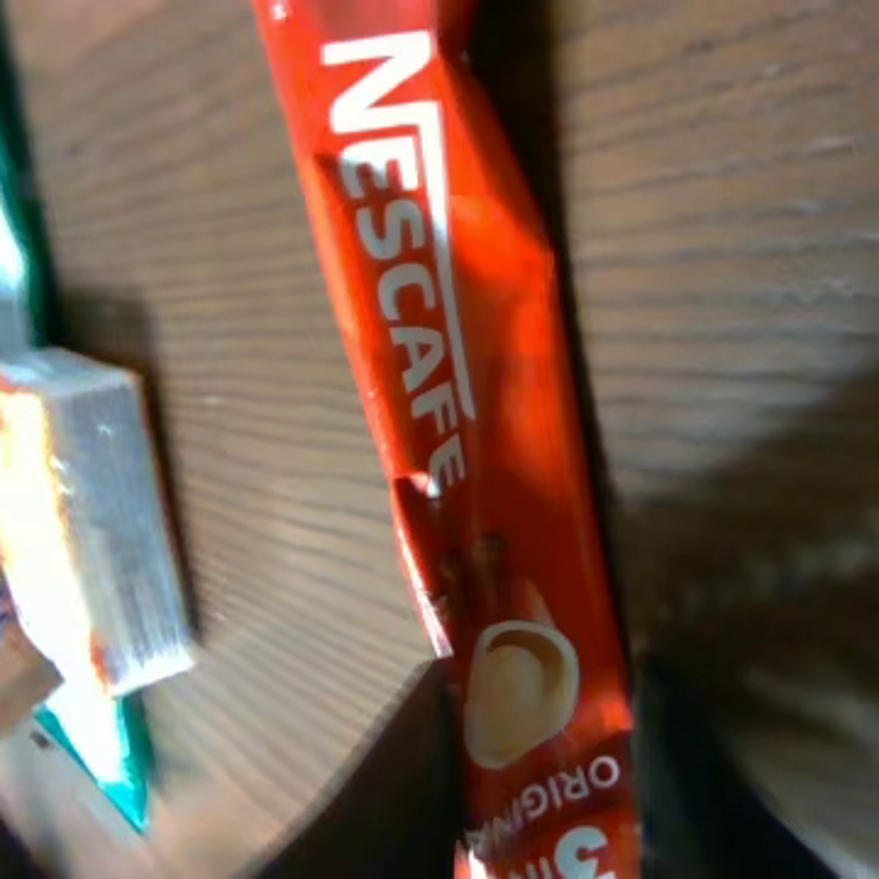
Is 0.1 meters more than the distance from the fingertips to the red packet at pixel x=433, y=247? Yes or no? yes
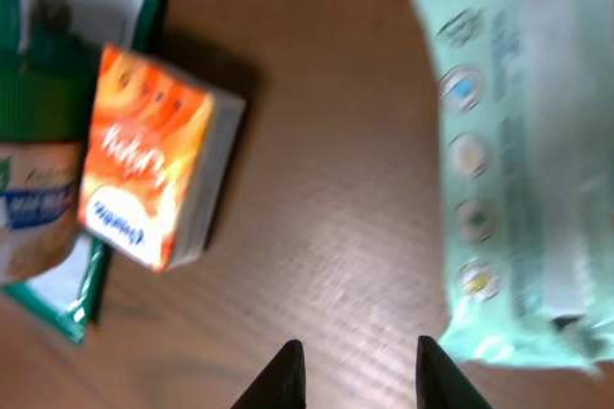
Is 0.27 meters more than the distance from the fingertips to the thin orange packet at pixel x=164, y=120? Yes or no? yes
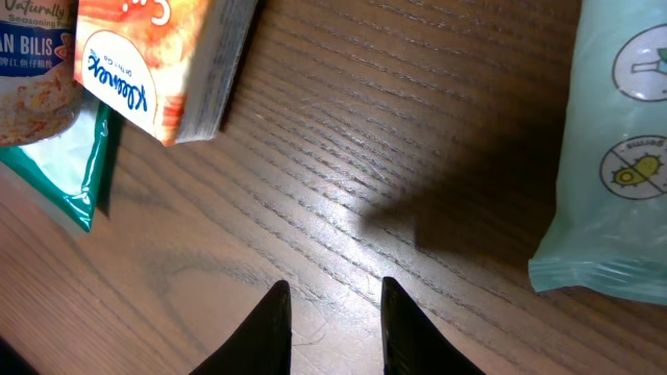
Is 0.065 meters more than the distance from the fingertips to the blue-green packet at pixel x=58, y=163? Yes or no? no
